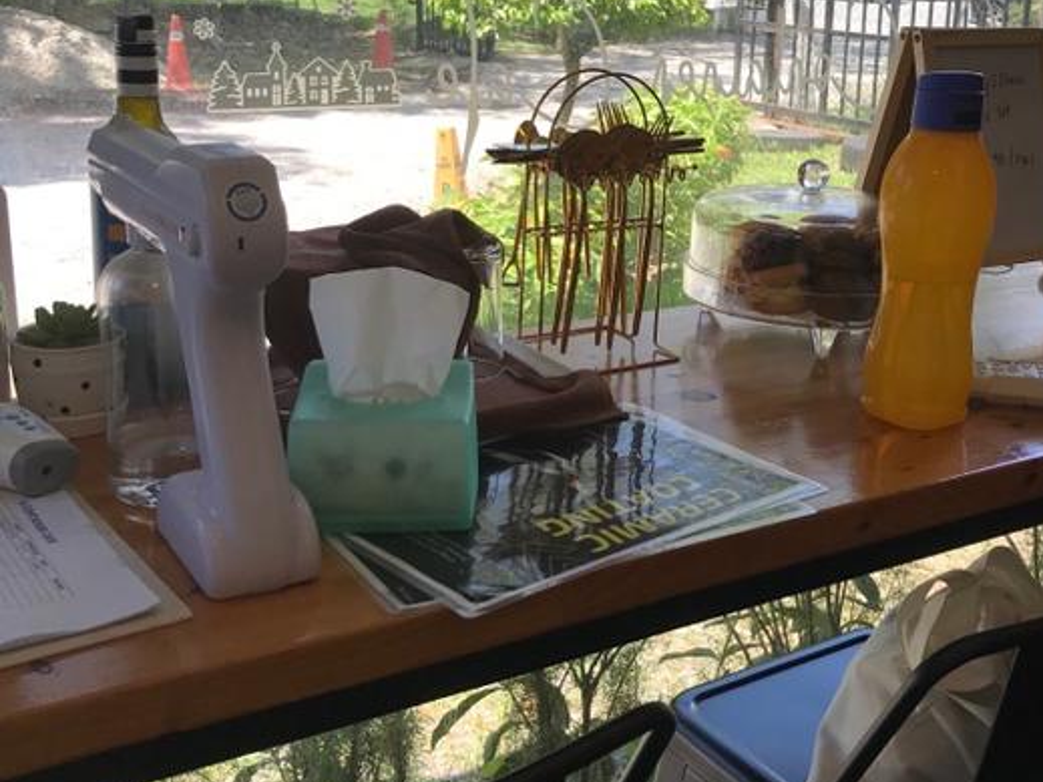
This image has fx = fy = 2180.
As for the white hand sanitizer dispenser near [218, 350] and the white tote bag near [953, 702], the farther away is the white tote bag.
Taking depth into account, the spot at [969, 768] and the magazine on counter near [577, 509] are 1ft apart.
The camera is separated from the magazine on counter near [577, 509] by 4ft.
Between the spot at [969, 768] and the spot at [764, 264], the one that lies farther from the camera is the spot at [764, 264].
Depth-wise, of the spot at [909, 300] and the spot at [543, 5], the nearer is the spot at [909, 300].
